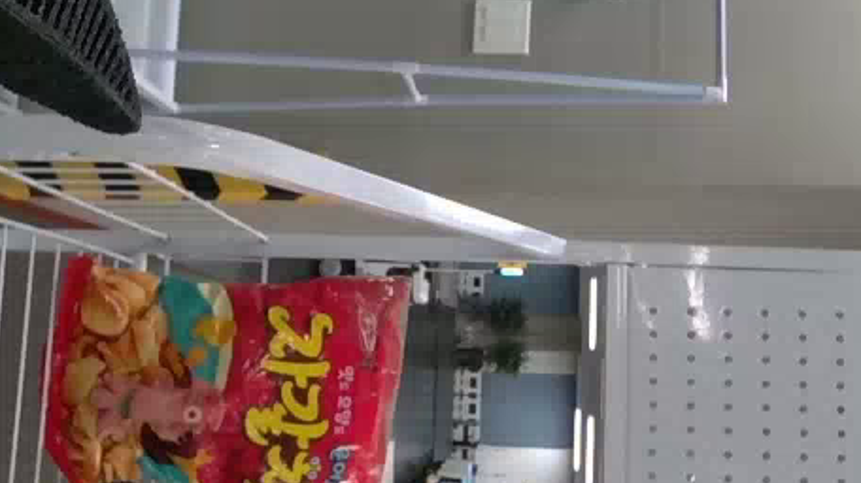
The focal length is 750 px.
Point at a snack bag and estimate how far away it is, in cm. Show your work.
Pixel: (238, 393)
Opposite edges: (52, 367), (391, 407)
Size in pixels = √((391 − 52)² + (407 − 367)²) = 341 px
Physical size ≈ 21.2 cm
Distance = focal length × physical size ÷ size in pixels = 750 × 21.2 ÷ 341 = 46.6 cm
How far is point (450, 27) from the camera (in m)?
1.593
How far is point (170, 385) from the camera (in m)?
0.445
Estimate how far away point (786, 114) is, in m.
1.495
